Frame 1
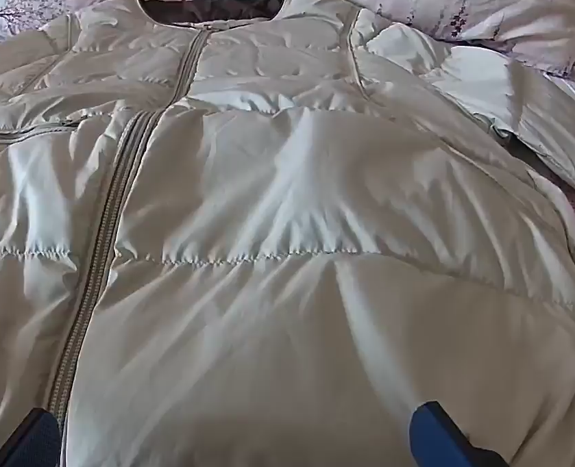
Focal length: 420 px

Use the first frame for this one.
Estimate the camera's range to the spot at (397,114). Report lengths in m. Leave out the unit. 0.260
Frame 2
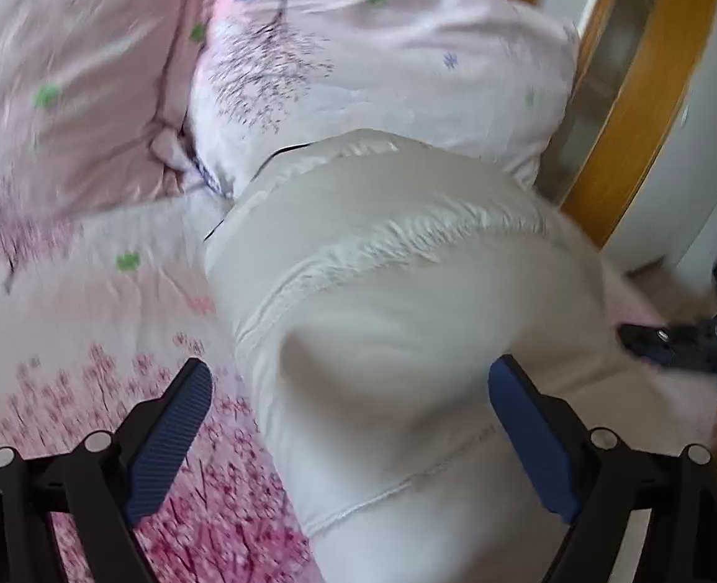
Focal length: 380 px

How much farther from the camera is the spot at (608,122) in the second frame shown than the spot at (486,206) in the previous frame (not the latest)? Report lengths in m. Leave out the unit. 1.136
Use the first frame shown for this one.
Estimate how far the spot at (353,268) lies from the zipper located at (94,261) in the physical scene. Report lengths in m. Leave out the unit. 0.109
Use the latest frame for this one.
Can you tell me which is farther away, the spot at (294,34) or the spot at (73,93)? spot at (294,34)
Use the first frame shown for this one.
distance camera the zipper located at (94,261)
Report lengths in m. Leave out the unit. 0.171
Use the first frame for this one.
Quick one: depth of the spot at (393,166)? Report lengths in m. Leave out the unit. 0.203
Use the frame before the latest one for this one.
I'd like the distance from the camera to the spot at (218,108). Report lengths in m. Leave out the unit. 0.243
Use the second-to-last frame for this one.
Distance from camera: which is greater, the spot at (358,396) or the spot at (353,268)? spot at (353,268)
